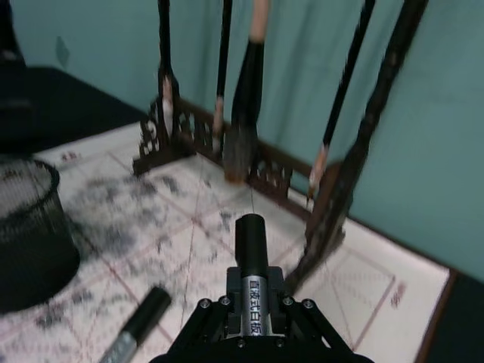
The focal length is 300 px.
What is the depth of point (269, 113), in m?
0.41
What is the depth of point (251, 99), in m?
0.25
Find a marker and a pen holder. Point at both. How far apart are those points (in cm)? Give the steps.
Marker: at (138, 330), depth ≈ 22.0 cm
Pen holder: at (29, 243), depth ≈ 21.1 cm
Offset in the image plane ≈ 10.0 cm
Depth offset = 22.0 - 21.1 = 0.9 cm
Distance = √(offset in the image plane² + depth offset²) = √(10.0² + 0.9²) = 10.0 cm
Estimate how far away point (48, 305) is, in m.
0.24
